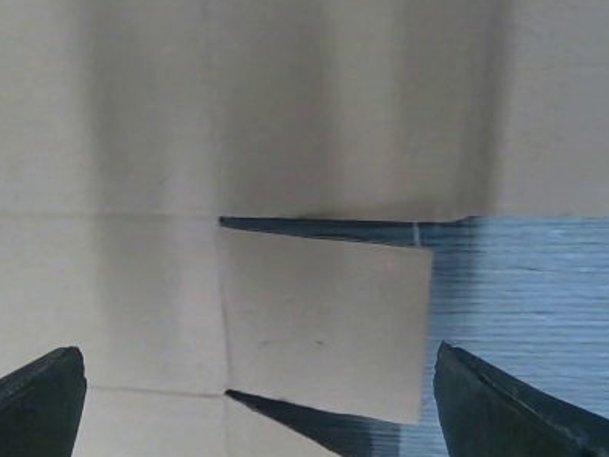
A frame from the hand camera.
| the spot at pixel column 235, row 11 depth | 147 mm |
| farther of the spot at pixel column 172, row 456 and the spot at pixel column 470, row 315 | the spot at pixel column 172, row 456 |
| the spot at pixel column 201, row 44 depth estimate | 150 mm |
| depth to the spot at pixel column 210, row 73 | 152 mm |
